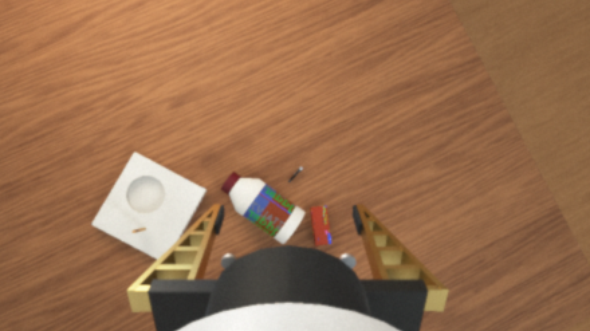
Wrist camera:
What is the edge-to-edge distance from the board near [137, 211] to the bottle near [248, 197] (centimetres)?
2.4
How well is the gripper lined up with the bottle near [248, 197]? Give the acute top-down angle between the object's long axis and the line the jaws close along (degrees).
35
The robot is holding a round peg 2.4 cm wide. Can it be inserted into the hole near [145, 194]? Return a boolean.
True
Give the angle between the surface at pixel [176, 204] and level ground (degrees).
0
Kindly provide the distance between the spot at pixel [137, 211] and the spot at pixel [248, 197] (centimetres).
16.0
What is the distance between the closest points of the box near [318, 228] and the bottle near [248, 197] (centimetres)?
1.3
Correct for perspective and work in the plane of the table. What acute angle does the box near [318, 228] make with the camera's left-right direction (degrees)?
83
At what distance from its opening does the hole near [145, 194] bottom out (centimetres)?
0.9
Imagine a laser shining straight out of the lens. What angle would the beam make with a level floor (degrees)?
83
